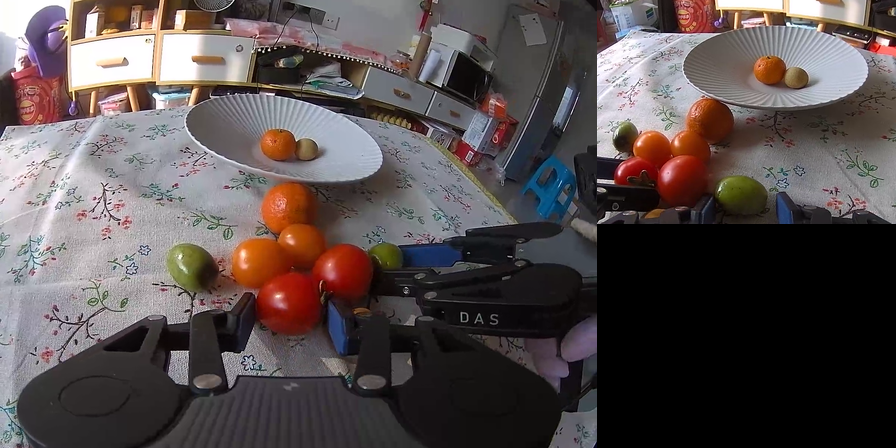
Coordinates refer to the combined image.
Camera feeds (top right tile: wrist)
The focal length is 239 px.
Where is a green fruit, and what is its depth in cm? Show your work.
Position in the image: (741, 194)
Edges: (740, 175), (740, 215)
Span in the image = 215 - 175 = 40 px
Physical span ≈ 2.6 cm
Distance from the camera = focal length × physical span / span in the image = 239 × 2.6 / 40 = 15.5 cm
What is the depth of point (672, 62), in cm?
34.3
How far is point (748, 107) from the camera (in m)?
0.183
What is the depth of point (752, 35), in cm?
31.8
